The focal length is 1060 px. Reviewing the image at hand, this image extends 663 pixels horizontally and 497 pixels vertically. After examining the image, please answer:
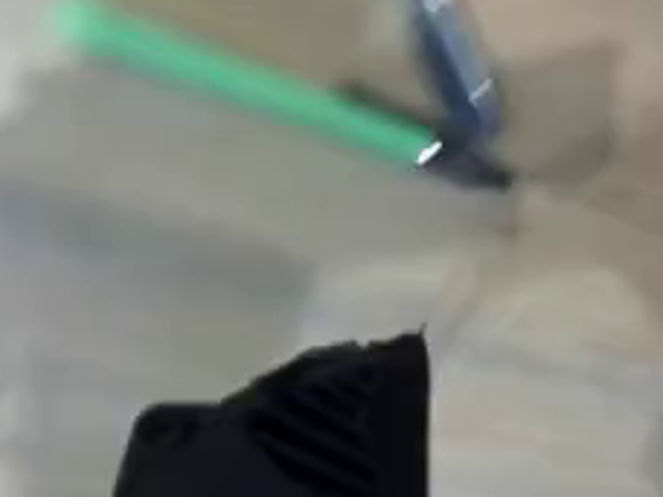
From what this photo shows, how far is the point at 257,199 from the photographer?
0.322 meters

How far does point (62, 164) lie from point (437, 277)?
4.91 inches

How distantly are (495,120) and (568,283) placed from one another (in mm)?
73

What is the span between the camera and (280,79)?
30.6 cm

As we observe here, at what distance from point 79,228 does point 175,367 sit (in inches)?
2.17

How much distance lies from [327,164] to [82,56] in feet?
0.252

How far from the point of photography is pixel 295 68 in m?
0.310

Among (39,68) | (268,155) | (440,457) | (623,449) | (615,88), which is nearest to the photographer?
(39,68)

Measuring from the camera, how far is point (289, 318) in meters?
0.341

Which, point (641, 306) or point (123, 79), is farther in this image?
point (641, 306)

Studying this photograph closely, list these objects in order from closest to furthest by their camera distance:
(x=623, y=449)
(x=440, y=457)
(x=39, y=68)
(x=39, y=68) < (x=440, y=457) < (x=623, y=449)

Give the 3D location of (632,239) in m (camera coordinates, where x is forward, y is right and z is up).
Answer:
(0.370, 0.108, 0.003)

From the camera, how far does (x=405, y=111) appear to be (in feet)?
1.067

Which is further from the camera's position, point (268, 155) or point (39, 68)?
point (268, 155)

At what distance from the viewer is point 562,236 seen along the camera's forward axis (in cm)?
36.1

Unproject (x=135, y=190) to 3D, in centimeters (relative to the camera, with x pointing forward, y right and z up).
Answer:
(31.0, -5.5, 1.6)

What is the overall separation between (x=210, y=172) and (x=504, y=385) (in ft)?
0.448

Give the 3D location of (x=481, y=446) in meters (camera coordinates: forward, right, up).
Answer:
(0.386, 0.056, -0.073)

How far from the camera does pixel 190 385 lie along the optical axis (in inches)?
13.38

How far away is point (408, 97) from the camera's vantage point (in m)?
0.324

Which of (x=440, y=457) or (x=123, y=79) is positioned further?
(x=440, y=457)

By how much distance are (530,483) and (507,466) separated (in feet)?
0.050

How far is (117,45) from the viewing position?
29.1 centimetres
